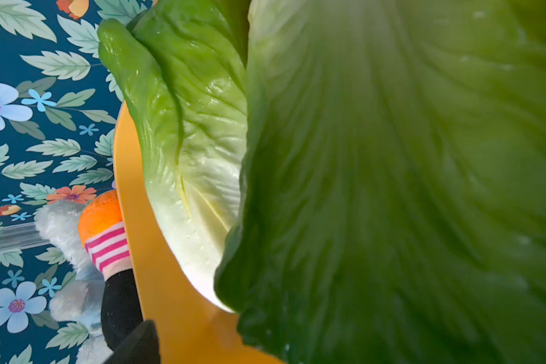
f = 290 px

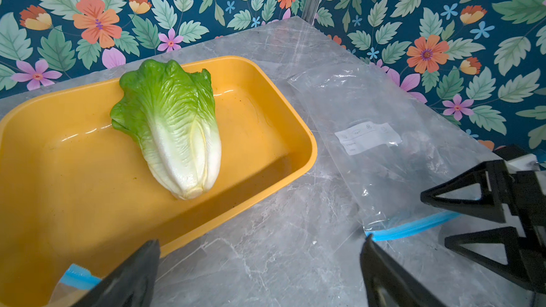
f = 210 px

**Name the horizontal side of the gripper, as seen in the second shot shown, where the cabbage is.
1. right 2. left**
2

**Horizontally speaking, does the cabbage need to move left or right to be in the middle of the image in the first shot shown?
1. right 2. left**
1

